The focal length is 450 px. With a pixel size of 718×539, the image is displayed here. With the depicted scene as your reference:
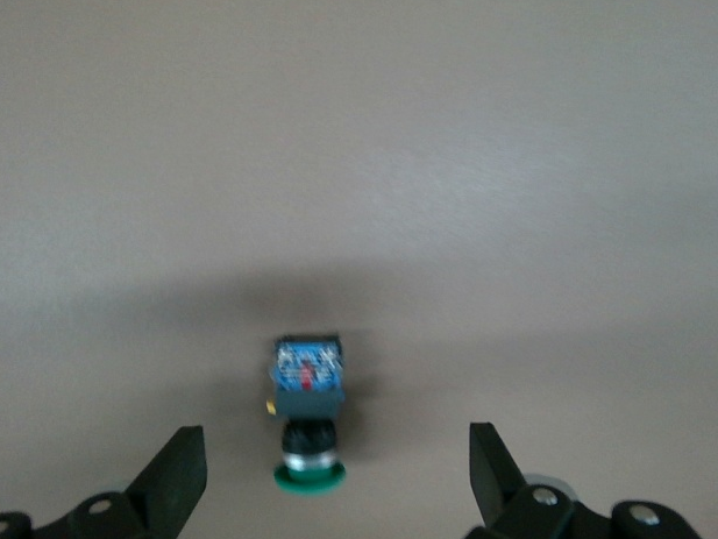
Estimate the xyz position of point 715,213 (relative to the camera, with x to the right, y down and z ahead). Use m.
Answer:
(0.196, -0.031, 0.242)

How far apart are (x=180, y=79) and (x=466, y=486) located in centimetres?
27.8

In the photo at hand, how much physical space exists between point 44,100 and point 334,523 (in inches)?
11.36

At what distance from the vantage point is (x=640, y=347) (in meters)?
0.247

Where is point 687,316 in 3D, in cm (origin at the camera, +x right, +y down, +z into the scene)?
(18.3, 2.6, 24.6)

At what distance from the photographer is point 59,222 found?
0.254 m

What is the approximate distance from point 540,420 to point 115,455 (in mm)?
244

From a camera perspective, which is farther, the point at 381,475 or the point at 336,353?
the point at 381,475

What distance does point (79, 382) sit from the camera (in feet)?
0.850

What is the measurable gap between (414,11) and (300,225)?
5.16 inches

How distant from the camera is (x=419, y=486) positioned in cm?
25.6

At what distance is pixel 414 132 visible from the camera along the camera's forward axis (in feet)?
0.802

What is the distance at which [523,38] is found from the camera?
0.785 feet

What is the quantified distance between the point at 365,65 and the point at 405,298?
0.422 feet

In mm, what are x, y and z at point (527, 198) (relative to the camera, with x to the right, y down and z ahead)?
(93, -39, 245)

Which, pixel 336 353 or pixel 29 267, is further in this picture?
pixel 29 267

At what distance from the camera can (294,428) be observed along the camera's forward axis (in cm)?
23.7

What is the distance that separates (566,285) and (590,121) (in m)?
0.090

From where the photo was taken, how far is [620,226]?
0.244 m

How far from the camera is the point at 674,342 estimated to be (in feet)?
0.809
